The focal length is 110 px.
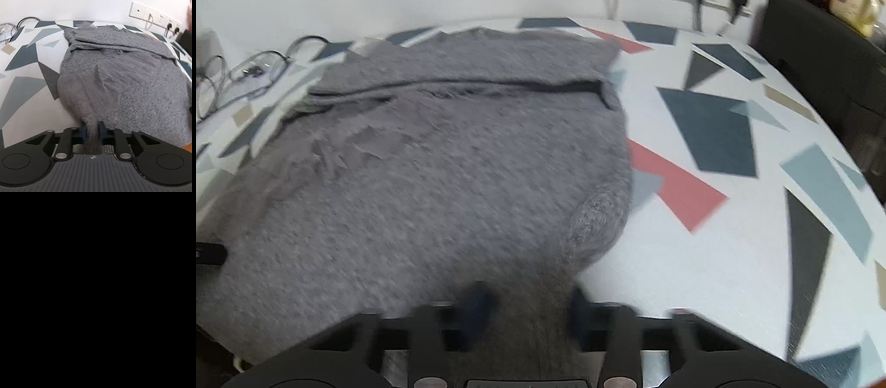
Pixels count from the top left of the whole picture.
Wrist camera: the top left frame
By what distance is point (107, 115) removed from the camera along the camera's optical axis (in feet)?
0.548

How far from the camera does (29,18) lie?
1.250 ft

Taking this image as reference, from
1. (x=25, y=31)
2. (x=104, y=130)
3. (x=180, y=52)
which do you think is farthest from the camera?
(x=180, y=52)

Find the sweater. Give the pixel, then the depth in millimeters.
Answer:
(122, 77), 226 millimeters

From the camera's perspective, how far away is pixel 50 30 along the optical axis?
362 mm

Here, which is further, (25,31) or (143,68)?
(25,31)

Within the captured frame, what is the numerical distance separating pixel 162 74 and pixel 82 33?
275 millimetres

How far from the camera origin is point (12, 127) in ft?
0.468

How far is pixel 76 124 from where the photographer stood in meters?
0.165

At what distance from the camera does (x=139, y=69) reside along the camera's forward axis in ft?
0.833

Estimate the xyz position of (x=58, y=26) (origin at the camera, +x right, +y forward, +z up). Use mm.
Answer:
(-162, 387, 299)

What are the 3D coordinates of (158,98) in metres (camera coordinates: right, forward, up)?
(0.135, 0.210, -0.005)

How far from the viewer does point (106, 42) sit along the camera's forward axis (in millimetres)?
282

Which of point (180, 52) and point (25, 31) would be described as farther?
point (180, 52)

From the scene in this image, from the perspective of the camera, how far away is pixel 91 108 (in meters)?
0.169

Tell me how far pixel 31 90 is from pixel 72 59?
118 millimetres

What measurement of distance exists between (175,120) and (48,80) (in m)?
0.275

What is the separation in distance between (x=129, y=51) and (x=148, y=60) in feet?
0.194
